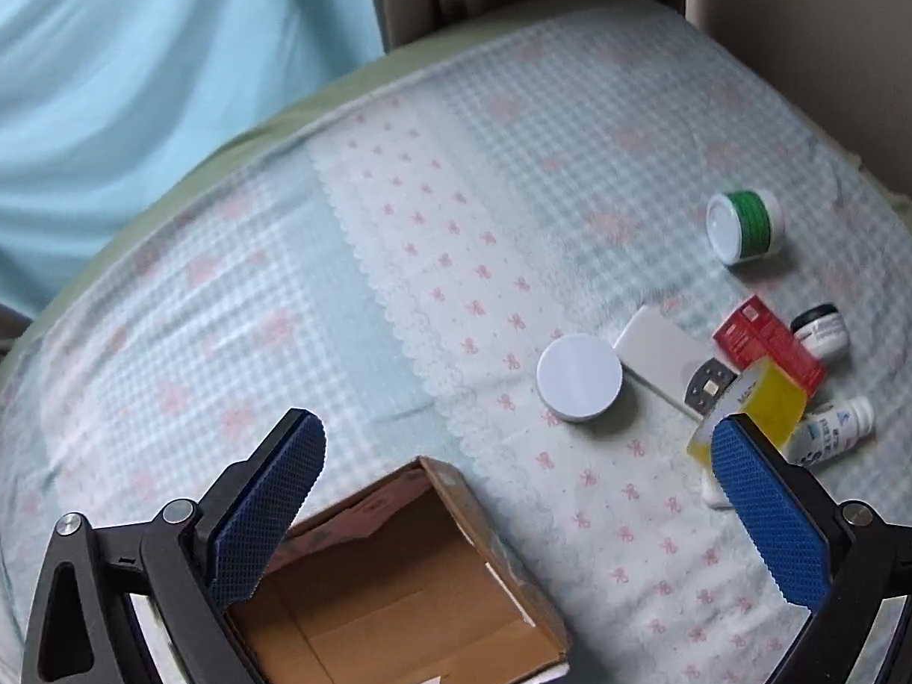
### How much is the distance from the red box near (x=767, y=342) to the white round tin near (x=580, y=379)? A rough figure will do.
16 centimeters

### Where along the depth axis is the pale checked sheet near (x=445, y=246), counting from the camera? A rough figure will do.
46 centimeters

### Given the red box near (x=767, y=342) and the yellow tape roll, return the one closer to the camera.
the yellow tape roll

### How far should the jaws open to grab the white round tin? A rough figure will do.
7 centimeters

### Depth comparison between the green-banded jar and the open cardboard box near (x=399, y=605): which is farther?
the green-banded jar

